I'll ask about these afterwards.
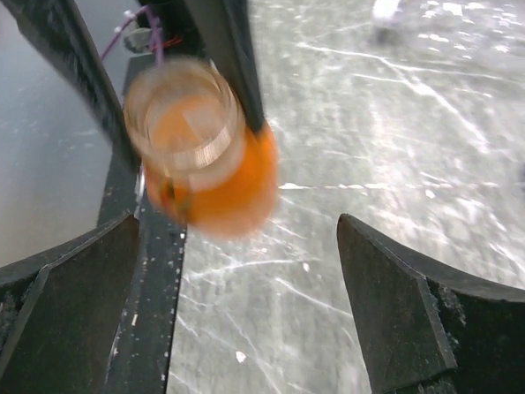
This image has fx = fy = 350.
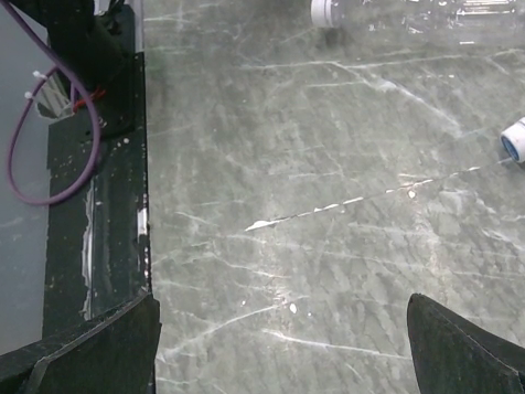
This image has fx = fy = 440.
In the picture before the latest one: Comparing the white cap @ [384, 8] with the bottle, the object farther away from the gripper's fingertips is the bottle.
